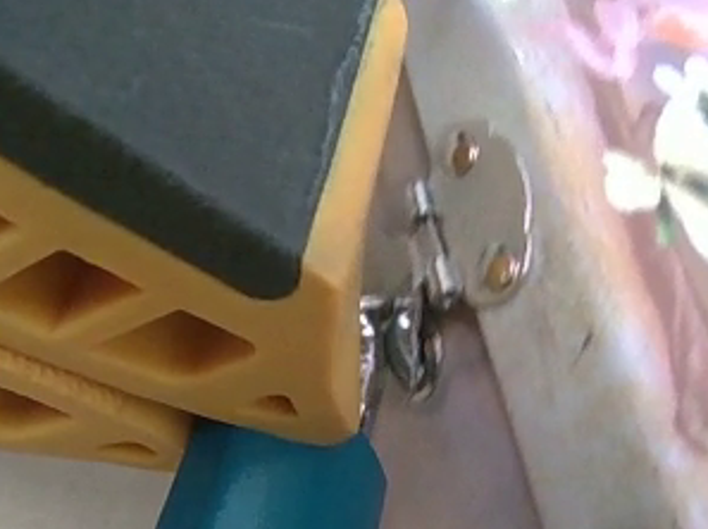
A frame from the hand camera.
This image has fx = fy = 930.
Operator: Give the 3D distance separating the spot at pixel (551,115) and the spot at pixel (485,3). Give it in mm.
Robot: 17 mm
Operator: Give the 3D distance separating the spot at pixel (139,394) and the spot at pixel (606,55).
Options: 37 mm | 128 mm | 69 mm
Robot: 69 mm
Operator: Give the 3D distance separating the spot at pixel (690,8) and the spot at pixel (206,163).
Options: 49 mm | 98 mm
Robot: 98 mm
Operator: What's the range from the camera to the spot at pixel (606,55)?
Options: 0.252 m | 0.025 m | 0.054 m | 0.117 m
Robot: 0.117 m
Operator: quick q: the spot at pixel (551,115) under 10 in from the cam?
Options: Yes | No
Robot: Yes
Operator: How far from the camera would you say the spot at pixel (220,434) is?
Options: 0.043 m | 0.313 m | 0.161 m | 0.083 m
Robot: 0.083 m
